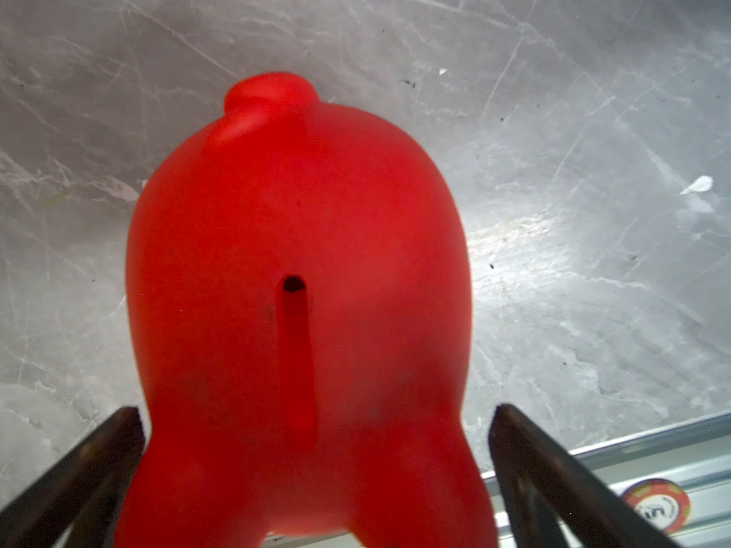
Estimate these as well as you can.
**Question:** Need the left-right offset of the poker chip wrt the fingertips. Answer in inches.
**Answer:** right 7.6 inches

**Question:** Going 3 inches along the direction the fingers point: short of the poker chip still?
**Answer:** nope

**Question:** In the wrist image, what vertical offset does the poker chip have from the end effector's pointing axis in inches?
**Answer:** down 5.4 inches

